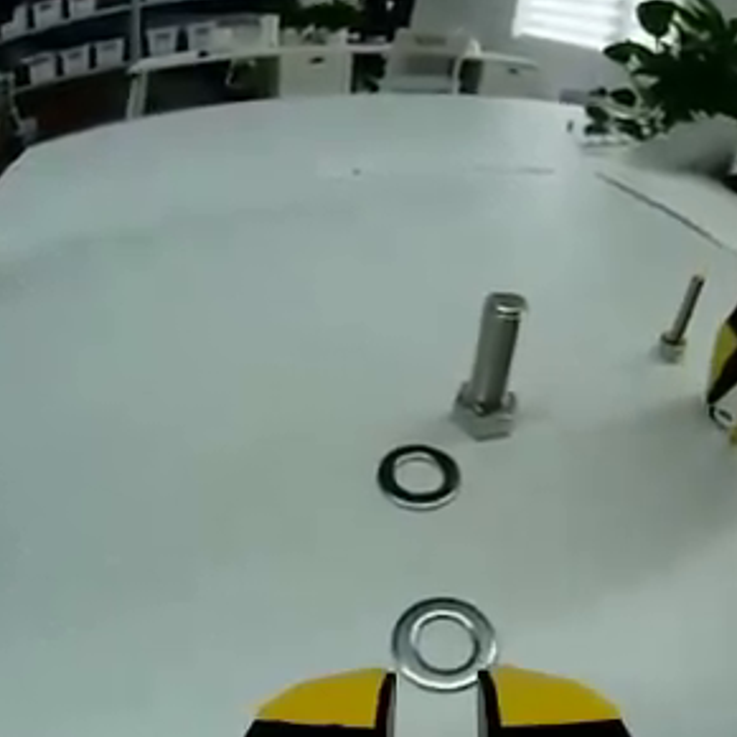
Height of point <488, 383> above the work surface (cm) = 3
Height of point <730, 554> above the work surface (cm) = 0
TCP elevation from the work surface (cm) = 6
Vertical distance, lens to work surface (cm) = 18
